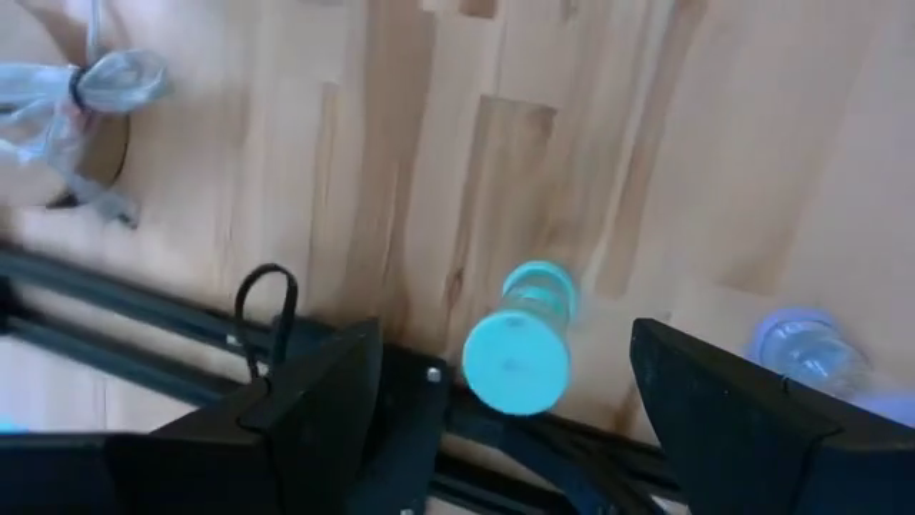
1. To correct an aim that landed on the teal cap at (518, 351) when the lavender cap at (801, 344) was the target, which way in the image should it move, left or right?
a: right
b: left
a
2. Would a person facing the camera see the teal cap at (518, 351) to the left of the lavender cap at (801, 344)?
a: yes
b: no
b
